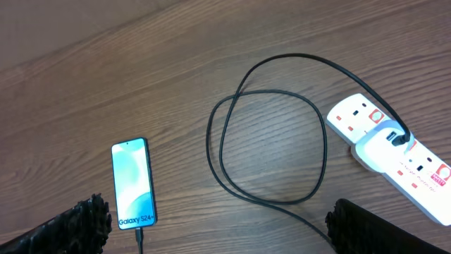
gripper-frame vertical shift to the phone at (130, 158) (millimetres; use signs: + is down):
161
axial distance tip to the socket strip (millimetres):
181
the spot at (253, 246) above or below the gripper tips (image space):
below
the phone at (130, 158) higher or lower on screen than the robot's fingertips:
higher
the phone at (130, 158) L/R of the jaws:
left
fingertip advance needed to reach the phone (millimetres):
291
